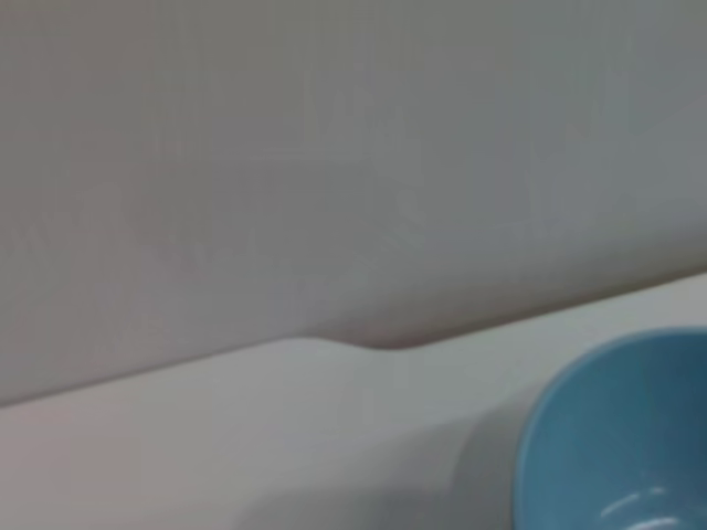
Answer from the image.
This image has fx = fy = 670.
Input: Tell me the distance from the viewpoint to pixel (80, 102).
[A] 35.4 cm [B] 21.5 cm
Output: B
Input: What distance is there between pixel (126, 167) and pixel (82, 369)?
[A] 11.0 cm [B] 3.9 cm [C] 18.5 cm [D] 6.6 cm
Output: A
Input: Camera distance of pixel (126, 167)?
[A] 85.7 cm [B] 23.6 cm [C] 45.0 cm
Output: B
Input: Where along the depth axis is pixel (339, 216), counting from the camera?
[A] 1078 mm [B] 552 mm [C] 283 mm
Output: C
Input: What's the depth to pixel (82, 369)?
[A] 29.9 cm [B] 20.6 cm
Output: A
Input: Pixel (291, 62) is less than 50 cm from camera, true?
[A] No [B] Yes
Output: B
